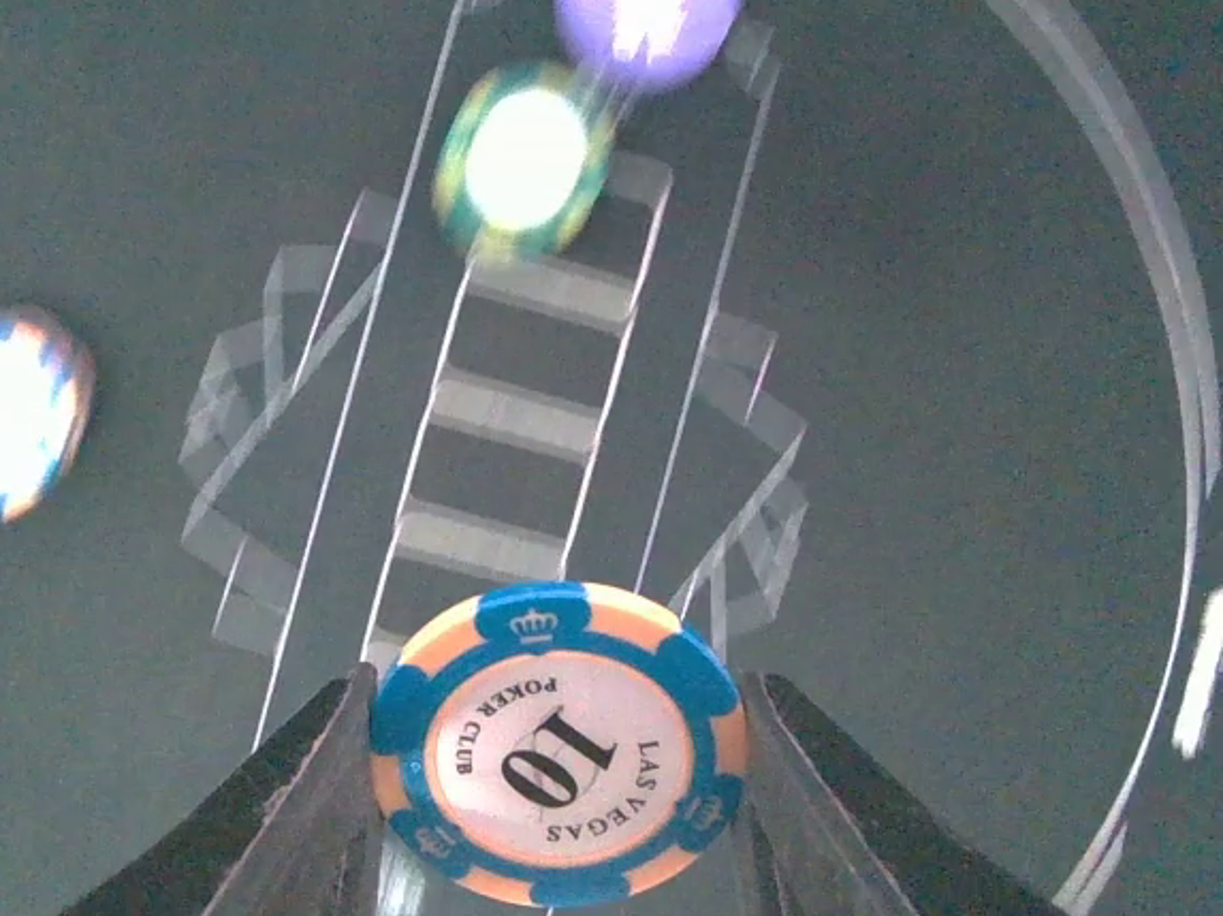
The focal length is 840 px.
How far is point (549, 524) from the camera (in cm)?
22.0
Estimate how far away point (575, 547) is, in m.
0.22
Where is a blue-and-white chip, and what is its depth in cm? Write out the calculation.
Position in the image: (556, 729)
Edges: (372, 744), (745, 744)
Apparent size = 745 - 372 = 373 px
True size ≈ 3.8 cm
Distance = focal length · true size / apparent size = 840 · 3.8 / 373 = 8.6 cm
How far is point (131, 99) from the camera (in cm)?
21.6
